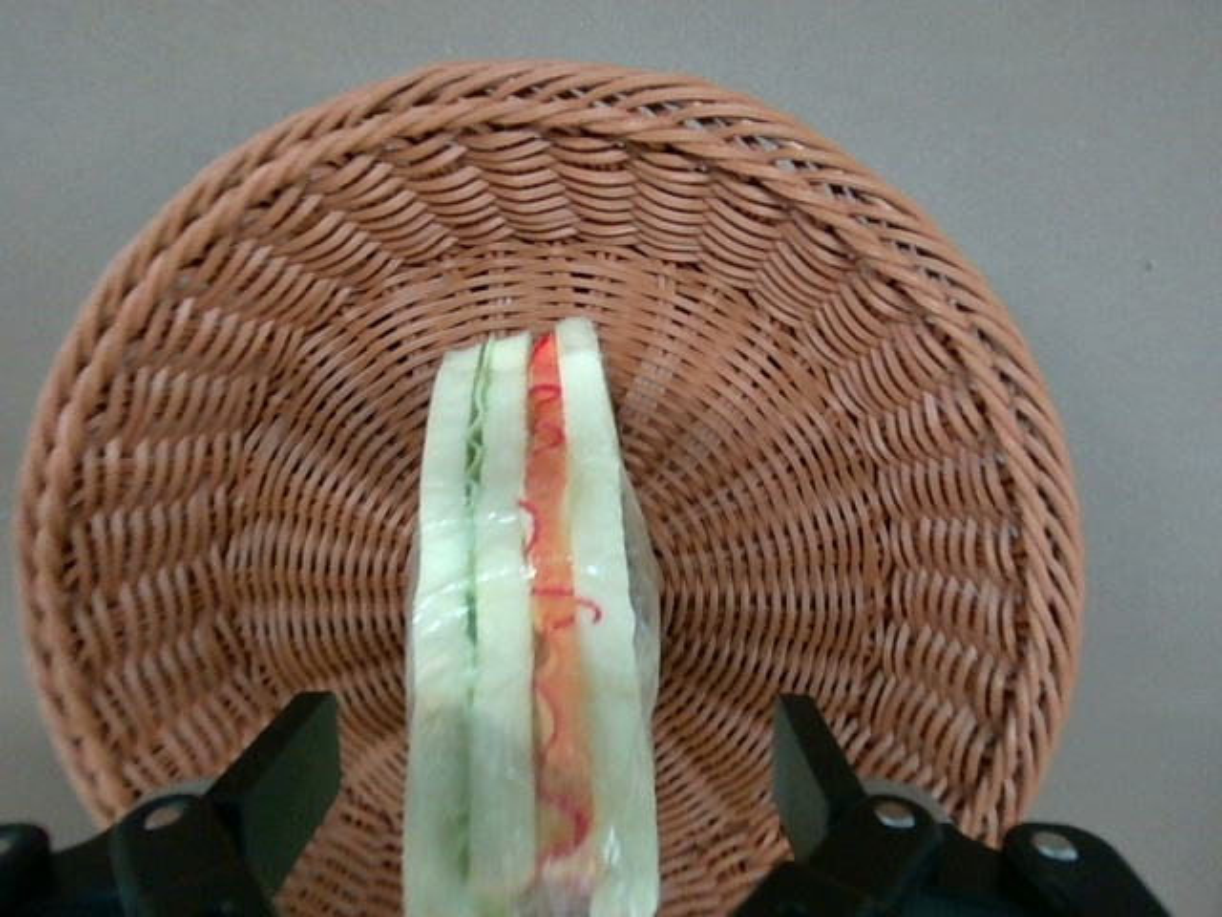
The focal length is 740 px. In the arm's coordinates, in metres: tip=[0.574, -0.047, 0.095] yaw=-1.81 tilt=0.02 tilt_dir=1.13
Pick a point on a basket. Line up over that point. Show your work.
Basket: at (846, 463)
Spot straight below the gripper: (561, 705)
Error right in the picture ≈ 0.084 m
Error up in the picture ≈ 0.040 m
Picture right, in the arm's axes = (cos(yaw), sin(yaw)) = (cos(-1.81), sin(-1.81)) = (-0.237, -0.972)
Picture up, in the arm's axes = (-sin(yaw), cos(yaw)) = (0.972, -0.237)
Move = error right × picture right + error up × picture up = 0.084 × (-0.237, -0.972) + 0.040 × (0.972, -0.237) = (0.019, -0.091) m
Goal = tip + move = (0.574, -0.047) + (0.019, -0.091) = (0.593, -0.138) m
Distance to move = √(0.019² + (-0.091)²) = 0.093 m
Lined up before the move (within 0.02 m)? 0.093 ≥ 0.02, so no
